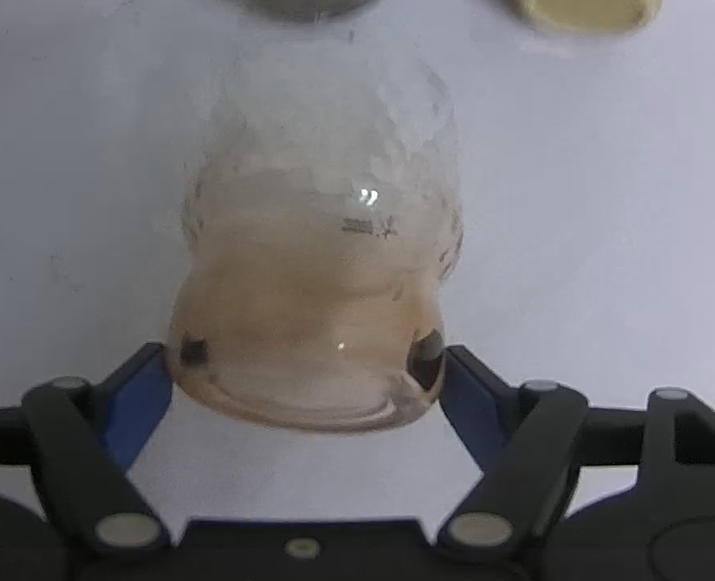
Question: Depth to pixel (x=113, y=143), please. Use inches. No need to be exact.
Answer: 10 inches

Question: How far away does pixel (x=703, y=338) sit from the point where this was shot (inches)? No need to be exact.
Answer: 10 inches

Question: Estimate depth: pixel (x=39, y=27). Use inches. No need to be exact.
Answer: 10 inches

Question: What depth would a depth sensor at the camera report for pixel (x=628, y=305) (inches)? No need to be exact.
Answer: 10 inches

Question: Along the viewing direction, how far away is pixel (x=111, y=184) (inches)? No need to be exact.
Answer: 10 inches

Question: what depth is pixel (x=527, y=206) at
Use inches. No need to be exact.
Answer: 11 inches

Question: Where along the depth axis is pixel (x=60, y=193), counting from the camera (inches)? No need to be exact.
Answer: 9 inches

